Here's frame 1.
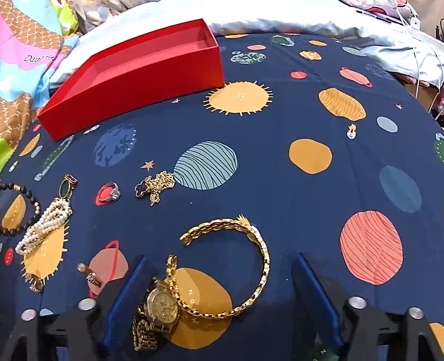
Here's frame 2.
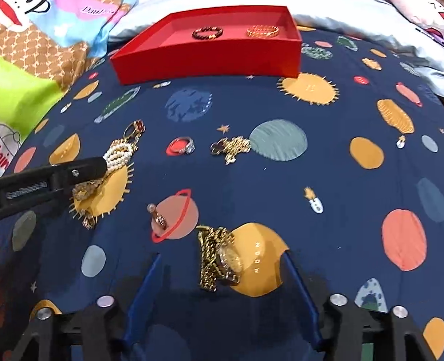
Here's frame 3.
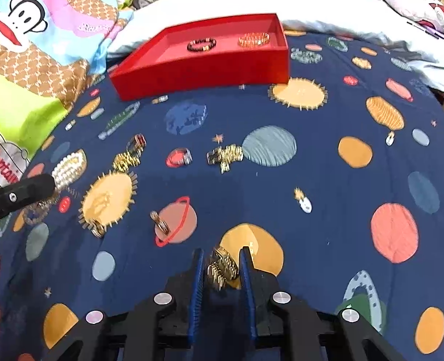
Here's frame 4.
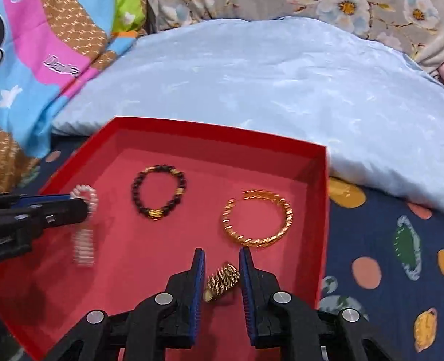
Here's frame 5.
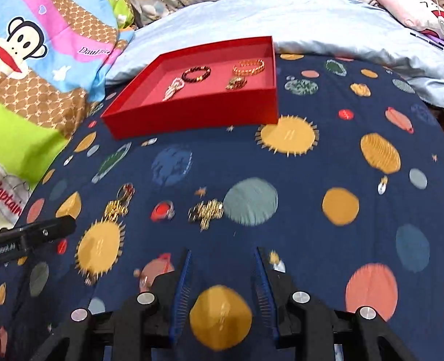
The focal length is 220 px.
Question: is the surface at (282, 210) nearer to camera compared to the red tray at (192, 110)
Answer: Yes

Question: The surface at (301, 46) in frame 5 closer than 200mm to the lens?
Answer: No

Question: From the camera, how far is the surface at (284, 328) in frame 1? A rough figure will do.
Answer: Looks like 93mm.

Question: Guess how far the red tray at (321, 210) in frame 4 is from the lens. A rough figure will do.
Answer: About 148mm.

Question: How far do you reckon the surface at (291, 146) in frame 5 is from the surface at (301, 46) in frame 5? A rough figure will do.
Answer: Just about 290mm.

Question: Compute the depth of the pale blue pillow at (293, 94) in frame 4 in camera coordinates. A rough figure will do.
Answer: Approximately 295mm.

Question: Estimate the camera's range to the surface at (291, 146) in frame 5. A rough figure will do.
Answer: Approximately 230mm.

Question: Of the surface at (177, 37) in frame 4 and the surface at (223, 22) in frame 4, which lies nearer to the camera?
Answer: That would be the surface at (177, 37) in frame 4.

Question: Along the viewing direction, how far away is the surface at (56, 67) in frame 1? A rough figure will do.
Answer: About 433mm.

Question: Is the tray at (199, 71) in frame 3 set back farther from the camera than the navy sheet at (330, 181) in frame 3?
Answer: Yes

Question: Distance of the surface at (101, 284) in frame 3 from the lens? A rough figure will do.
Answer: Around 148mm.

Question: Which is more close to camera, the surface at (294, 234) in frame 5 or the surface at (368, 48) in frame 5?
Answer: That's the surface at (294, 234) in frame 5.

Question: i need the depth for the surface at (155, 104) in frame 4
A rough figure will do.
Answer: That's 286mm.

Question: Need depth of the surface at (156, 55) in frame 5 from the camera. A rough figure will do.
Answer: About 468mm.

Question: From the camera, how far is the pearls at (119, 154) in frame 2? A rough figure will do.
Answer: The pearls at (119, 154) in frame 2 sits about 192mm away.

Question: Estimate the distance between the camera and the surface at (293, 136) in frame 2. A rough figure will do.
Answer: Roughly 186mm.

